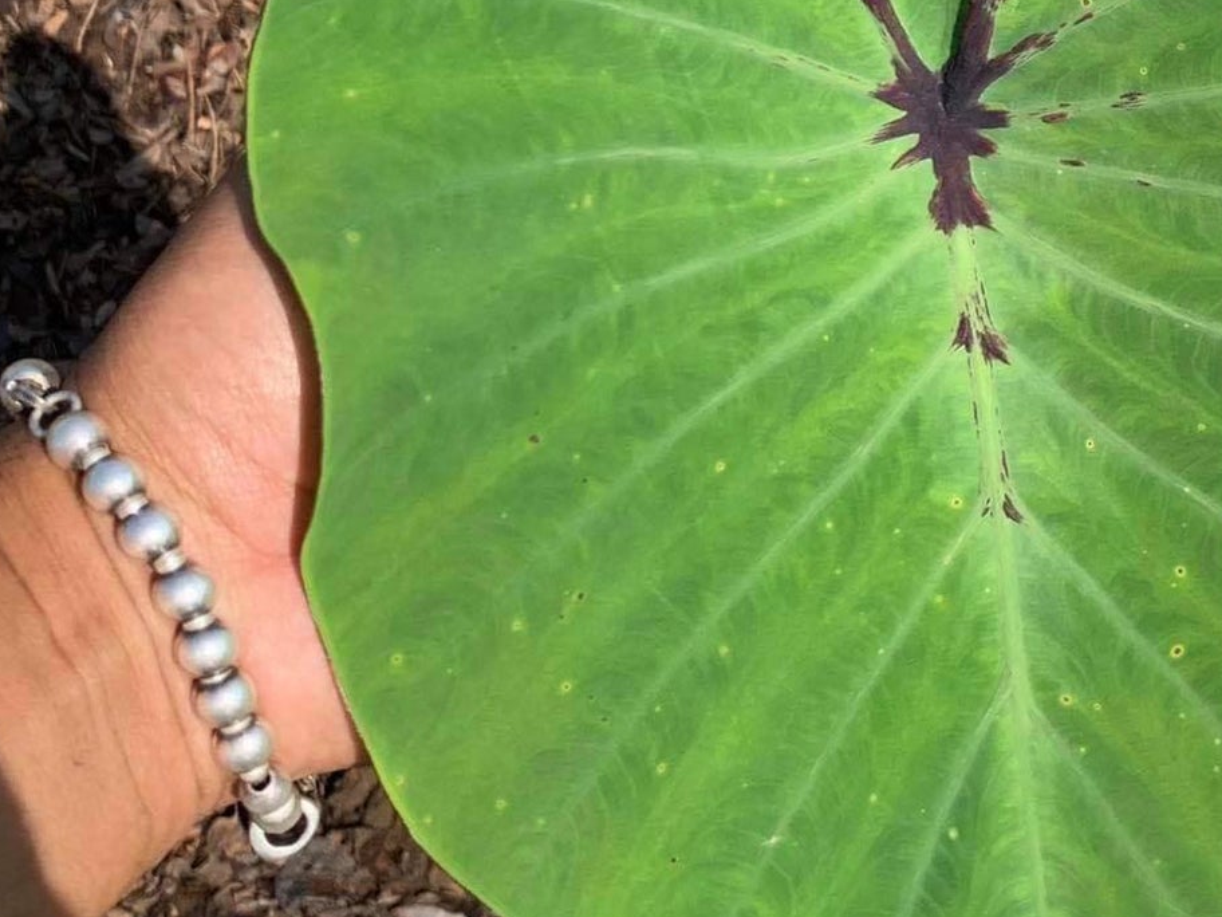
<question>The beaded bracelet — how long is it?</question>
<answer>It's about 2.8 inches long.</answer>
<question>the depth at the beaded bracelet?</question>
<answer>I'd say 15.1 inches.</answer>
